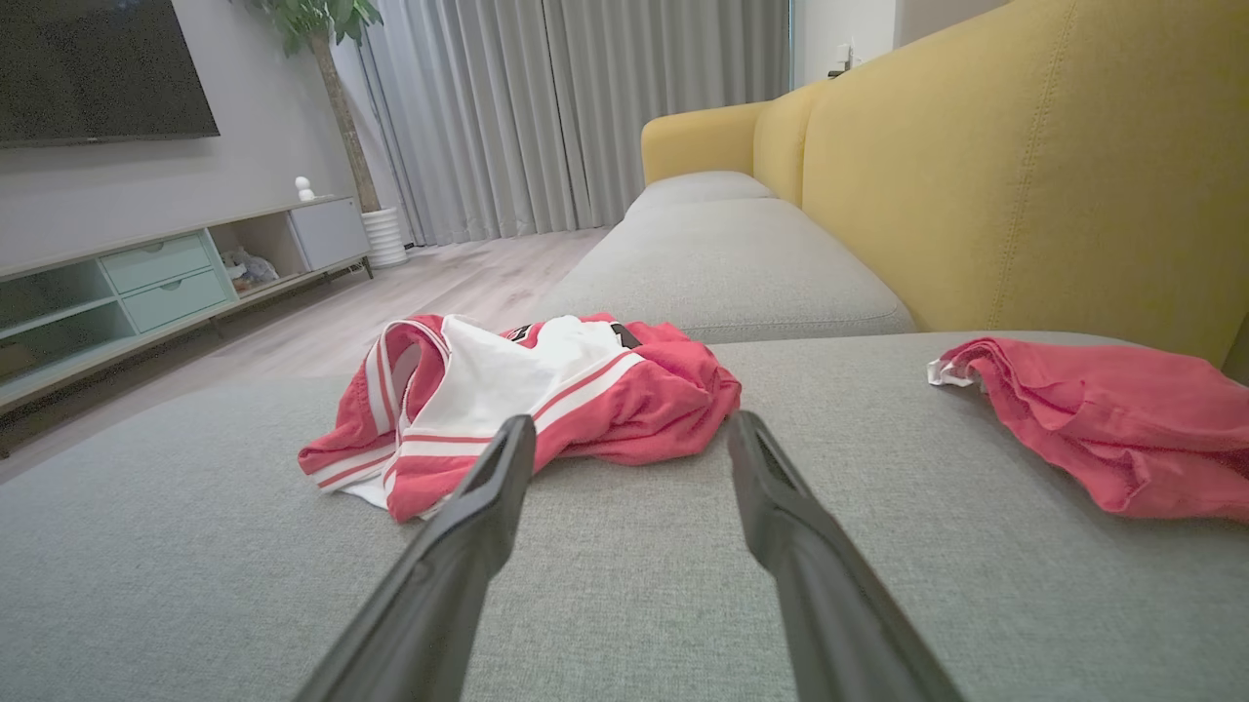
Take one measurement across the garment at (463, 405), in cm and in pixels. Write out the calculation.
Real size: about 24.5 cm
Opposite edges: (316, 440), (707, 349)
Size in the image = sqrt((707 - 316)^2 + (440 - 349)^2) = 401 px
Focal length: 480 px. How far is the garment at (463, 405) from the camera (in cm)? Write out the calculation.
Distance = focal length * real size / size in the image = 480 * 24.5 / 401 = 29.3 cm
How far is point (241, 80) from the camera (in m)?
2.40
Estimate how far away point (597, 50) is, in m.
3.13
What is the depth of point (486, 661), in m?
0.19
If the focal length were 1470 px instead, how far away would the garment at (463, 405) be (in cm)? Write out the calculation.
Distance = focal length * real size / size in the image = 1470 * 24.5 / 401 = 89.8 cm
